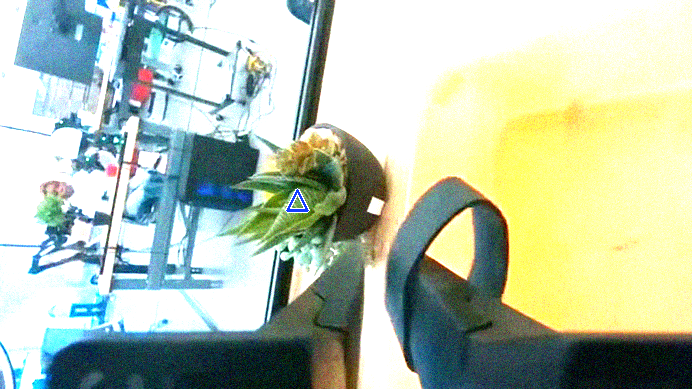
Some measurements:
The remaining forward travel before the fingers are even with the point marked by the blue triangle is twelve centimetres.
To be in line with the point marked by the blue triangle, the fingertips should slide four centimetres to the left.
